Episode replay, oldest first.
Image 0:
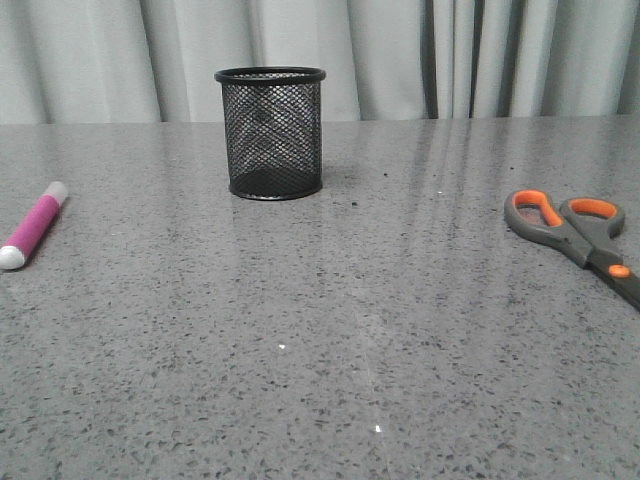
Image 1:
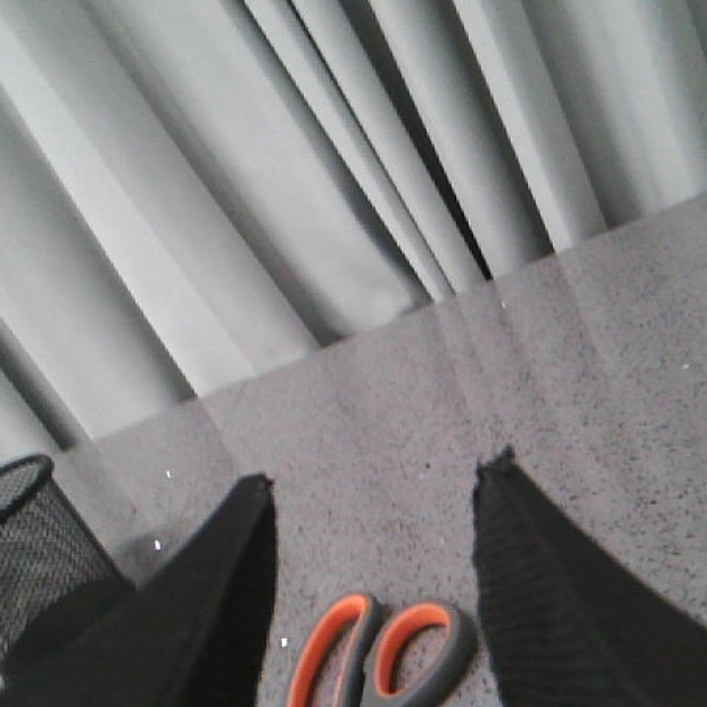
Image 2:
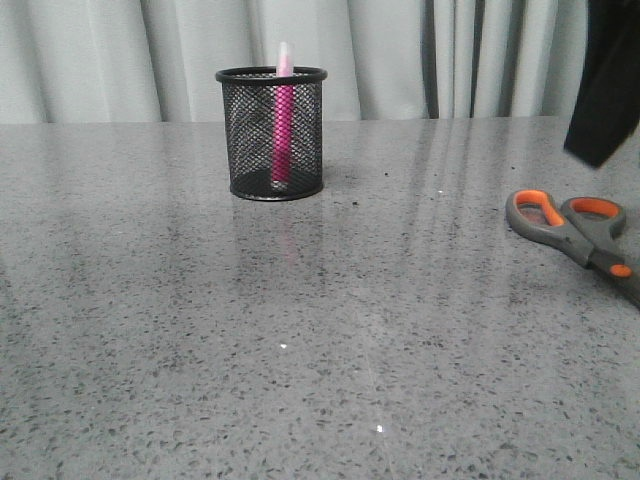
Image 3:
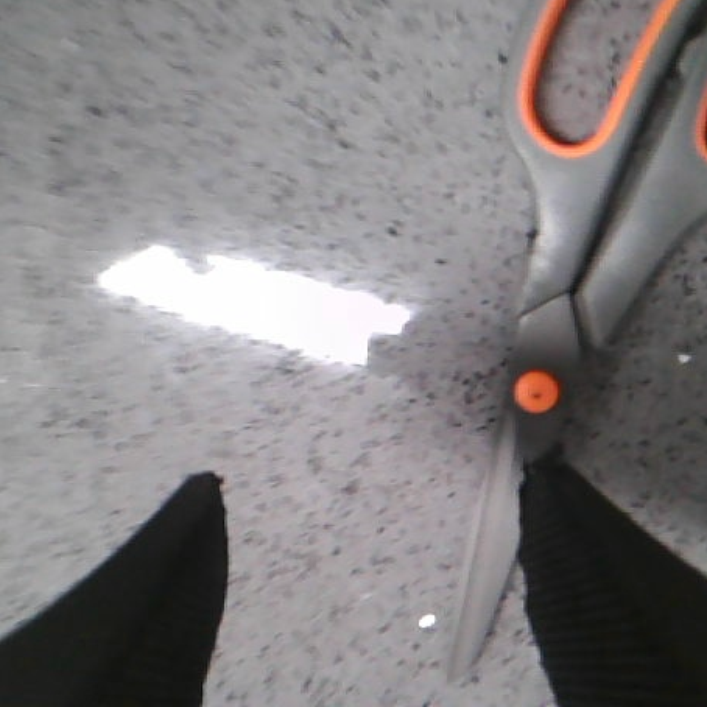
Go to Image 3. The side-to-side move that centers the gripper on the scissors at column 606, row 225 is 5 cm to the right.
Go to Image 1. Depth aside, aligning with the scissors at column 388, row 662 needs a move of 1 cm to the right and 17 cm down.
